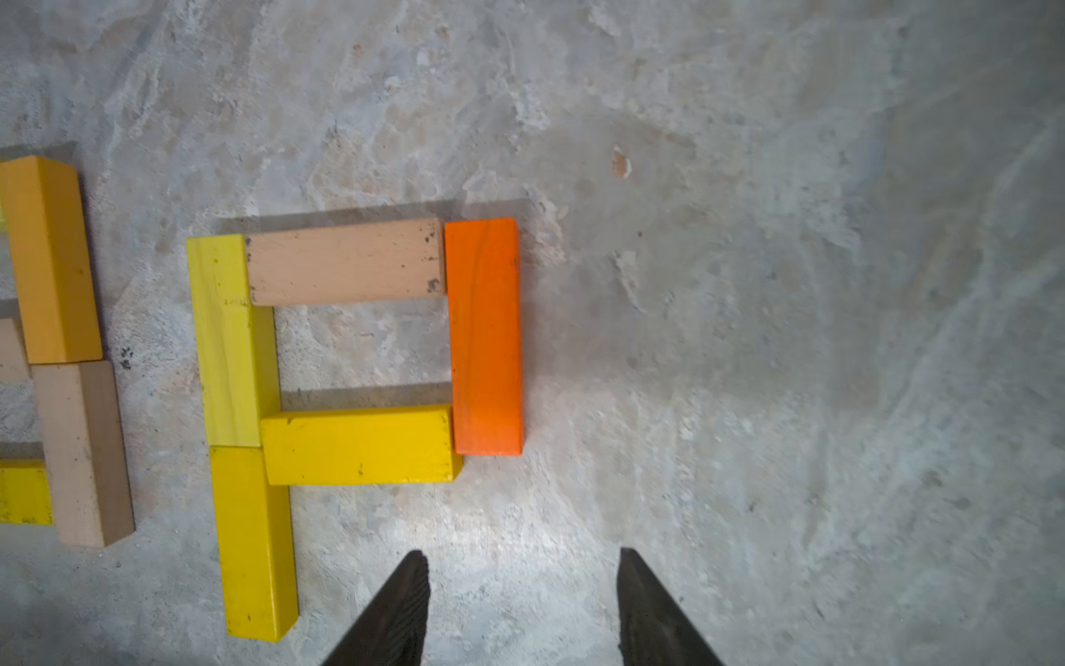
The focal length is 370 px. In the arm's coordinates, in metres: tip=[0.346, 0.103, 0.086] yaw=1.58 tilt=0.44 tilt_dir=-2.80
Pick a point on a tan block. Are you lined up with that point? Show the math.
Tan block: at (379, 260)
Going straight down, the gripper lands at: (544, 463)
Error right in the picture ≈ -0.069 m
Error up in the picture ≈ 0.085 m
Picture right, in the arm's axes = (cos(yaw), sin(yaw)) = (cos(1.58), sin(1.58)) = (-0.009, 1.000)
Picture up, in the arm's axes = (-sin(yaw), cos(yaw)) = (-1.000, -0.009)
Move = error right × picture right + error up × picture up = -0.069 × (-0.009, 1.000) + 0.085 × (-1.000, -0.009) = (-0.084, -0.070) m
Goal = tip + move = (0.346, 0.103) + (-0.084, -0.070) = (0.262, 0.033) m
Length of the move = √((-0.084)² + (-0.070)²) = 0.109 m
Lined up (within 0.02 m)? 0.109 ≥ 0.02, so no
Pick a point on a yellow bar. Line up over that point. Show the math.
Yellow bar: at (345, 447)
Going straight down, the gripper lands at: (544, 463)
Error right in the picture ≈ -0.089 m
Error up in the picture ≈ 0.007 m
Picture right, in the arm's axes = (cos(yaw), sin(yaw)) = (cos(1.58), sin(1.58)) = (-0.009, 1.000)
Picture up, in the arm's axes = (-sin(yaw), cos(yaw)) = (-1.000, -0.009)
Move = error right × picture right + error up × picture up = -0.089 × (-0.009, 1.000) + 0.007 × (-1.000, -0.009) = (-0.006, -0.089) m
Goal = tip + move = (0.346, 0.103) + (-0.006, -0.089) = (0.340, 0.014) m
Length of the move = √((-0.006)² + (-0.089)²) = 0.089 m
Lined up already (within 0.02 m)? 0.089 ≥ 0.02, so no
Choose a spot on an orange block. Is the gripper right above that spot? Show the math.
Orange block: at (482, 265)
Going straight down, the gripper lands at: (544, 463)
Error right in the picture ≈ -0.023 m
Error up in the picture ≈ 0.081 m
Picture right, in the arm's axes = (cos(yaw), sin(yaw)) = (cos(1.58), sin(1.58)) = (-0.009, 1.000)
Picture up, in the arm's axes = (-sin(yaw), cos(yaw)) = (-1.000, -0.009)
Move = error right × picture right + error up × picture up = -0.023 × (-0.009, 1.000) + 0.081 × (-1.000, -0.009) = (-0.081, -0.024) m
Goal = tip + move = (0.346, 0.103) + (-0.081, -0.024) = (0.265, 0.079) m
Length of the move = √((-0.081)² + (-0.024)²) = 0.084 m
Lined up (within 0.02 m)? 0.084 ≥ 0.02, so no
